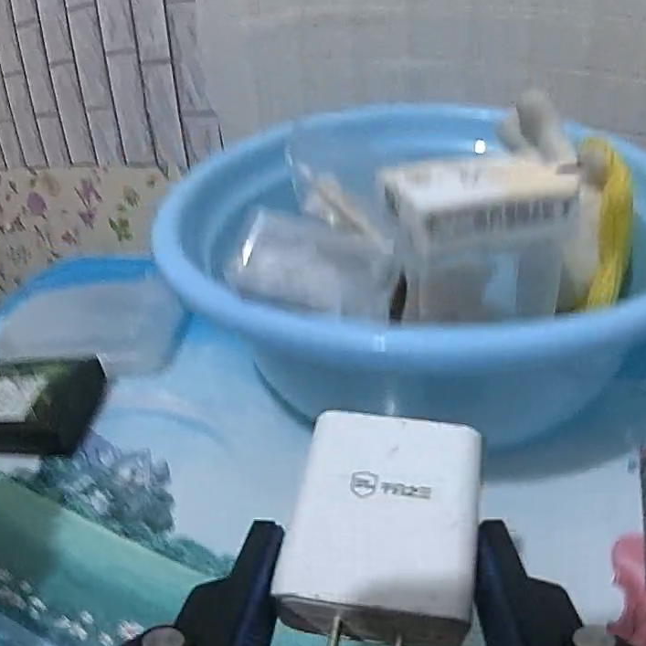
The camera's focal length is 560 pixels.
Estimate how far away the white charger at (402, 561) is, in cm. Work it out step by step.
True span ≈ 3.7 cm
Edges: (282, 546), (474, 570)
Apparent span = √((474 − 282)² + (570 − 546)²) = 193 px
Distance from the camera = focal length × true span ÷ apparent span = 560 × 3.7 ÷ 193 = 10.7 cm
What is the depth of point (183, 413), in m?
0.271
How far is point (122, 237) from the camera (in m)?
0.994
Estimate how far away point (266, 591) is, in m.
0.096
